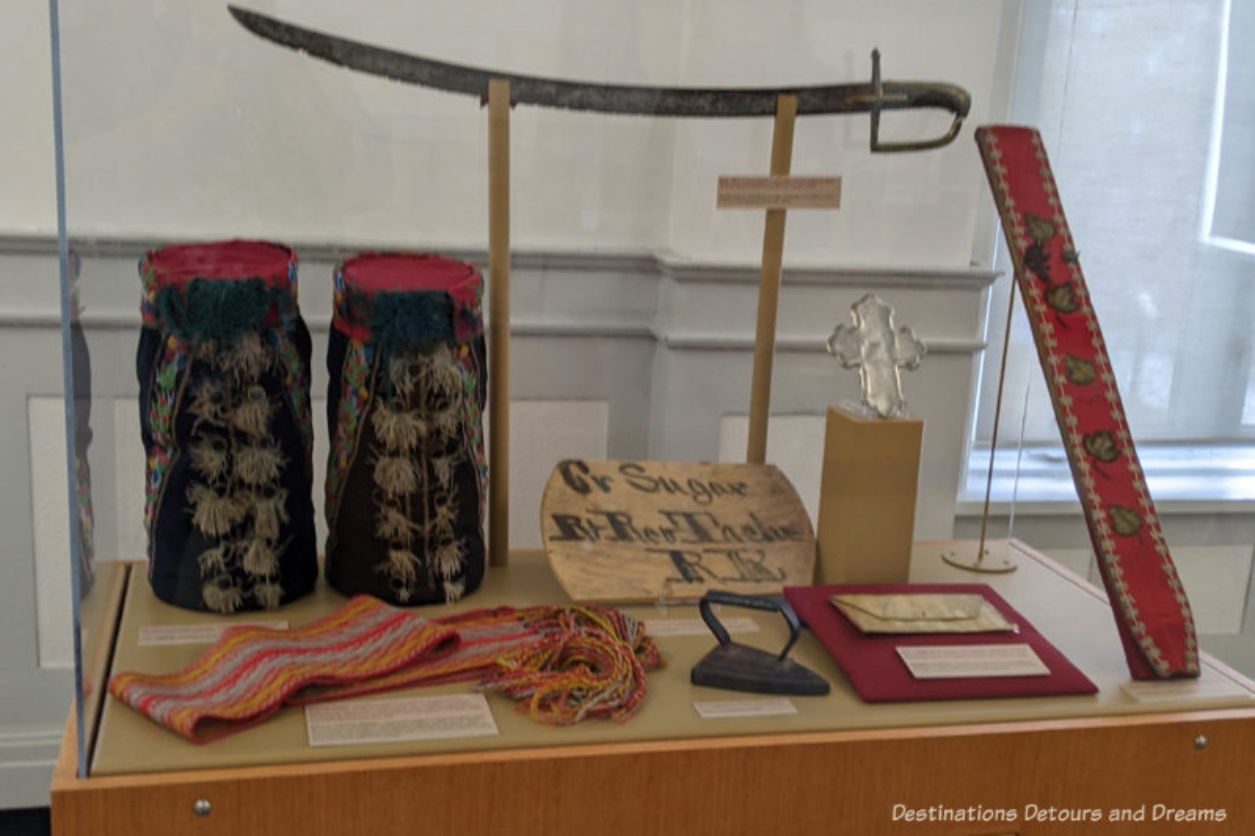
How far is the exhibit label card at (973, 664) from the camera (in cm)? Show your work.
Opposite edges: (903, 663), (1042, 660)
Actual size ≈ 12.4 cm
Size in pixels = √((1042 − 903)² + (663 − 660)²) = 139 px
Focal length ≈ 1200 px
Distance from the camera = focal length × actual size / size in pixels = 1200 × 12.4 / 139 = 107.1 cm
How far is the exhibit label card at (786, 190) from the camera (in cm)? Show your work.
Opposite edges: (716, 193), (841, 193)
Actual size ≈ 13.1 cm
Size in pixels = 841 − 716 = 125 px
Distance from the camera = focal length × actual size / size in pixels = 1200 × 13.1 / 125 = 125.8 cm
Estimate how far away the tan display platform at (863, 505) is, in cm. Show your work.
Opposite edges: (875, 417), (861, 584)
Actual size ≈ 16.9 cm
Size in pixels = √((875 − 861)² + (584 − 417)²) = 168 px
Distance from the camera = focal length × actual size / size in pixels = 1200 × 16.9 / 168 = 120.7 cm
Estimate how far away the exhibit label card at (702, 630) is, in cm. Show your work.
Opposite edges: (646, 628), (758, 625)
Actual size ≈ 10.6 cm
Size in pixels = √((758 − 646)² + (628 − 625)²) = 112 px
Distance from the camera = focal length × actual size / size in pixels = 1200 × 10.6 / 112 = 113.6 cm
